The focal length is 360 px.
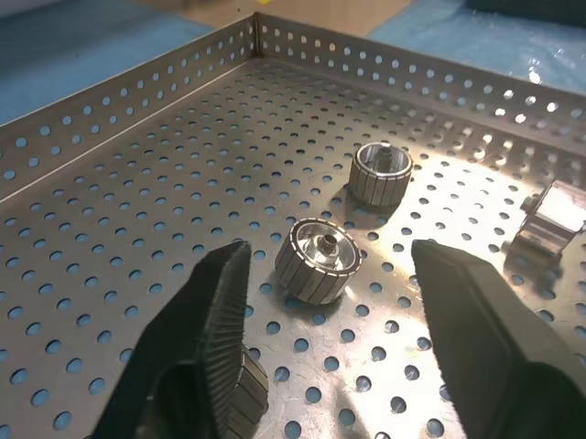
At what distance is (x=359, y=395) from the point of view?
0.475ft

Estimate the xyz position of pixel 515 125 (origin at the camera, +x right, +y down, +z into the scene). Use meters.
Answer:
(0.170, -0.074, 0.272)

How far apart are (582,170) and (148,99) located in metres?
0.322

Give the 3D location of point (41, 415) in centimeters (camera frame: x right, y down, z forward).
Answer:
(-9.9, 7.6, 13.8)

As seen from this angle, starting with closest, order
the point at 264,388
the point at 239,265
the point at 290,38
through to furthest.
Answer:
the point at 239,265 → the point at 264,388 → the point at 290,38

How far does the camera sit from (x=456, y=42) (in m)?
0.416

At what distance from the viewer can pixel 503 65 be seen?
0.371 m

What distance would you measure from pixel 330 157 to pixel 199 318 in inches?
7.99

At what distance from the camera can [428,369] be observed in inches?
5.99

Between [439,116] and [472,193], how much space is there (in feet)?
0.301

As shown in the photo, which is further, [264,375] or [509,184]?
[509,184]

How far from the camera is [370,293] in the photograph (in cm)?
17.9

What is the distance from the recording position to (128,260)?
0.625ft

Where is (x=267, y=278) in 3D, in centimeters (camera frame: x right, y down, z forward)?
(-1.3, 2.9, 18.3)

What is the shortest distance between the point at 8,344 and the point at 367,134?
9.87 inches

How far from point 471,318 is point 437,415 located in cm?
9.2

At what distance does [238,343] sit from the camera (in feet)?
0.282

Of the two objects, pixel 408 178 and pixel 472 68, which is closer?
pixel 408 178

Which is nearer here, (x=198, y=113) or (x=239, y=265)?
(x=239, y=265)

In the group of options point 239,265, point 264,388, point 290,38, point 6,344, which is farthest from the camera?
point 290,38

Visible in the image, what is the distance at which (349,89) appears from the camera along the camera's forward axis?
1.066 feet

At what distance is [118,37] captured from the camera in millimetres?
395

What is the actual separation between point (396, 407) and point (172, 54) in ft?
0.959
